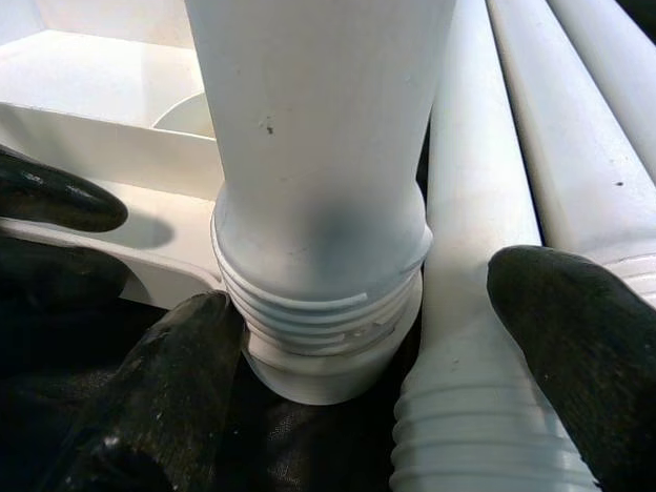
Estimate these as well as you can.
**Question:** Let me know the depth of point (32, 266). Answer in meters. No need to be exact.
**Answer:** About 0.11 m.

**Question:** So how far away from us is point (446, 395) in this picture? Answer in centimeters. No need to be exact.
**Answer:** Maybe 9 cm.

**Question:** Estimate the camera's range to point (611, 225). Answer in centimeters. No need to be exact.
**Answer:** I'd say 11 cm.

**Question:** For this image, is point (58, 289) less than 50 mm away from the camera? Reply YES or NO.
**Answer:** NO

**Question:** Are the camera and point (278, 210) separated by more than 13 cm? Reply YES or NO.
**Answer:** NO

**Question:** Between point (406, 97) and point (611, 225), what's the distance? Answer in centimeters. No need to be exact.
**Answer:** That's roughly 8 cm.

